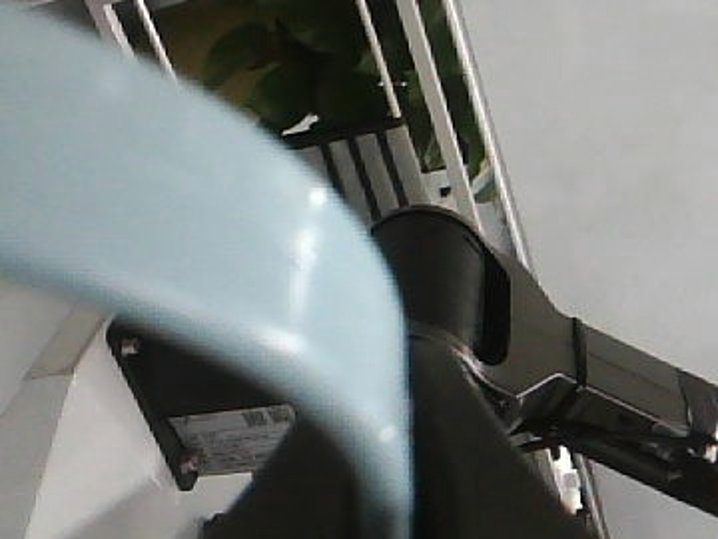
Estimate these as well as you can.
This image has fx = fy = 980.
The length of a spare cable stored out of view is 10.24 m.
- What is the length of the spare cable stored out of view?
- The spare cable is 10.24 m long.
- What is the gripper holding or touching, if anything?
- It isn't clear that the gripper is holding anything, though a blurry light-blue curved object is very close to the camera.
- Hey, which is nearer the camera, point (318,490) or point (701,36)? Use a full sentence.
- Between point (318,490) and point (701,36), the lens is nearest to point (318,490).
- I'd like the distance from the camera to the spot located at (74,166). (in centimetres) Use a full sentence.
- Seen from the camera, the spot located at (74,166) lies at a depth of 6.5cm.
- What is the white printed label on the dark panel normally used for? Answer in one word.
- Identification
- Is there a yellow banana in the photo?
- No, there is no yellow banana in view.
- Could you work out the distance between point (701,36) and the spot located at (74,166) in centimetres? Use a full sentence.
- From point (701,36) to the spot located at (74,166) it is 111.4cm.
